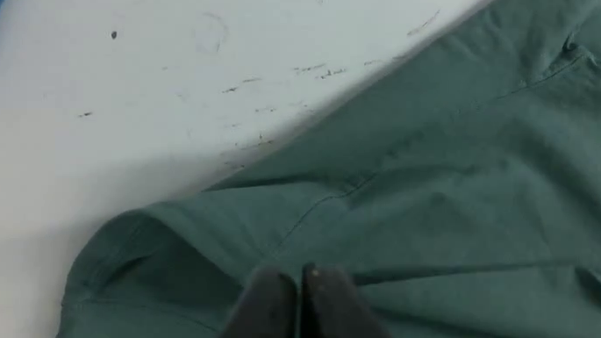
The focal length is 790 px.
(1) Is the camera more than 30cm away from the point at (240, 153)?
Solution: yes
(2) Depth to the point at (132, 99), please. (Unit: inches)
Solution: about 17.0in
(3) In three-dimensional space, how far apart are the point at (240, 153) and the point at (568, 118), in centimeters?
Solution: about 18.9cm
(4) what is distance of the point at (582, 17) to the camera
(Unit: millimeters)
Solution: about 468mm
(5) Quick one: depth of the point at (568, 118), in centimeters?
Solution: about 45.8cm
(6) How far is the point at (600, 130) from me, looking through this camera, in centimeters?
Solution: about 45.9cm
